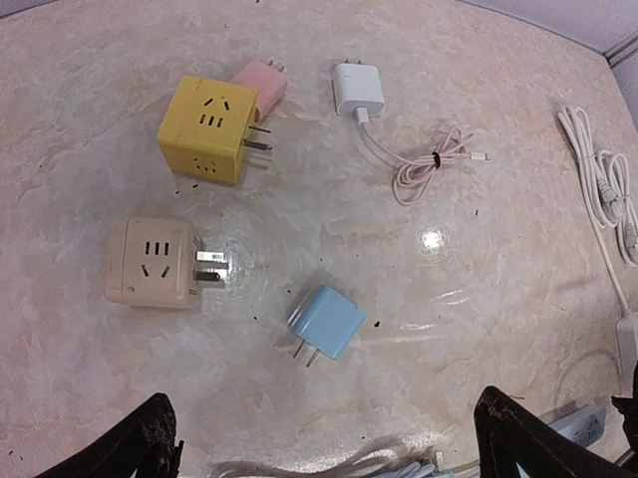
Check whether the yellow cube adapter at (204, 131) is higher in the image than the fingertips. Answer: yes
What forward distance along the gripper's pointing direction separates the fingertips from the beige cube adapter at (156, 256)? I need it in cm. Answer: 12 centimetres
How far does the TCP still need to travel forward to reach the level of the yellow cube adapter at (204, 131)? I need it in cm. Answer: 17 centimetres
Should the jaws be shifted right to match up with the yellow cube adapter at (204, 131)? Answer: no
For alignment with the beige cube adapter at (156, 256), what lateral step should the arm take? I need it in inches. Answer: 4 inches to the left
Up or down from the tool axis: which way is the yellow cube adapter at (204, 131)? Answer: up
